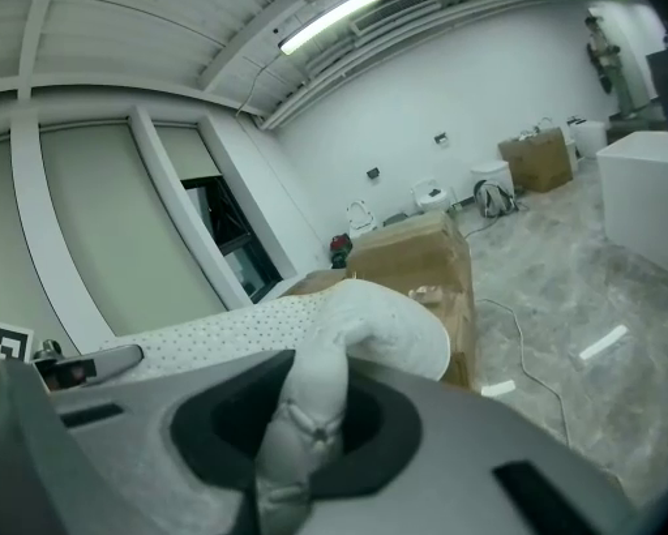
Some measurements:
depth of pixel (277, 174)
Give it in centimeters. roughly 245.5 cm
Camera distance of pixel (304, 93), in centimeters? roughly 217.7 cm
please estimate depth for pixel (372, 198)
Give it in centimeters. roughly 303.4 cm
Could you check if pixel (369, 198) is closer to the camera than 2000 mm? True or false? false
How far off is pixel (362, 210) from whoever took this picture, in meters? roughly 2.756 m
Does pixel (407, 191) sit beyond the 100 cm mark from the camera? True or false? true
